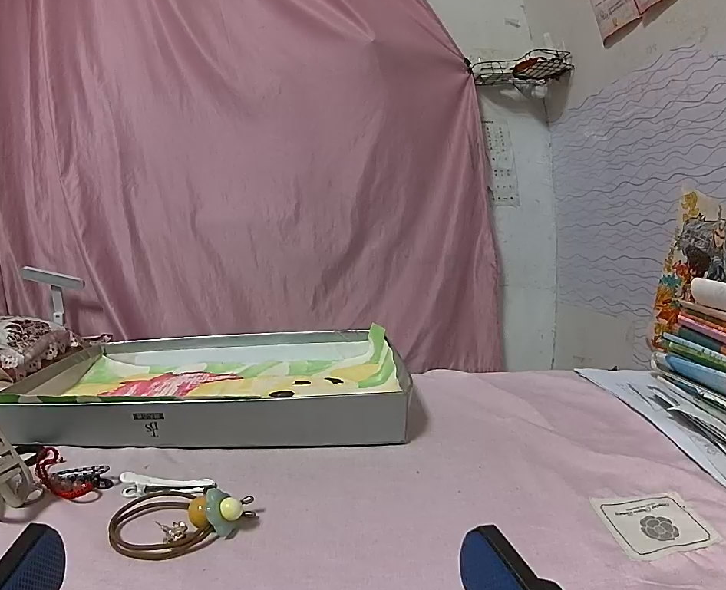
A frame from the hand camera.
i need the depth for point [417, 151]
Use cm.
136.1 cm
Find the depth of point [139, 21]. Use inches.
50.1 in
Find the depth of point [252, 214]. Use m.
1.375 m
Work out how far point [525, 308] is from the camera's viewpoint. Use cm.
144.8 cm
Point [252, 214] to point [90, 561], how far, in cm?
127.7 cm
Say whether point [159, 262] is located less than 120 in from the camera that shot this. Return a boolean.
True
